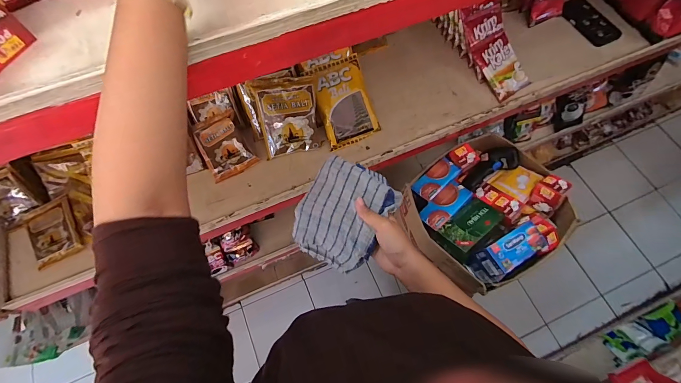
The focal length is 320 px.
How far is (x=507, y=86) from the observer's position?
77.0 centimetres

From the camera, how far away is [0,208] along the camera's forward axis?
64.7cm

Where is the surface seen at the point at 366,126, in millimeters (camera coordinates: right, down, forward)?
(58, -148, 725)

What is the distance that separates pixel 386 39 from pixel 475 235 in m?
0.55

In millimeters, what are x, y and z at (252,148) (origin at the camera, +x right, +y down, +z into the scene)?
(-196, -97, 713)

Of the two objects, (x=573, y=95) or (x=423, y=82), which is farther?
(x=573, y=95)

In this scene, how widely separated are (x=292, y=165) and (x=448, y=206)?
0.38 m

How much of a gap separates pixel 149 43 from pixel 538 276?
5.665 feet

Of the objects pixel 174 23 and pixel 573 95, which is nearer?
pixel 174 23

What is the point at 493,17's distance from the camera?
765 mm

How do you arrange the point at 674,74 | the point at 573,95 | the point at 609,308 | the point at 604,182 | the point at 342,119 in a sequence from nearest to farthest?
1. the point at 342,119
2. the point at 573,95
3. the point at 674,74
4. the point at 609,308
5. the point at 604,182

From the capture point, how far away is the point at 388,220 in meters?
0.45

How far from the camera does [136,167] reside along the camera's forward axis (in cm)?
27.0

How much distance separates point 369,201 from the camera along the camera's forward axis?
1.526 ft

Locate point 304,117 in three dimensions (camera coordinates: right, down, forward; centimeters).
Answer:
(-7.7, -15.5, 67.2)

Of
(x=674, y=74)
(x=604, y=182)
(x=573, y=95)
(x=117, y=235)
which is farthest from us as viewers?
(x=604, y=182)

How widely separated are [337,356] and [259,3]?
1.193 ft

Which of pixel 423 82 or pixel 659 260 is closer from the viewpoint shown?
pixel 423 82

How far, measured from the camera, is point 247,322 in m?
1.45

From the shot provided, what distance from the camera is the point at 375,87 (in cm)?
78.8

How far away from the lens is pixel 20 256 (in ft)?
2.17

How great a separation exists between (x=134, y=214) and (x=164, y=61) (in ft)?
0.43

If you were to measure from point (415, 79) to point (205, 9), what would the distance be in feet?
1.88
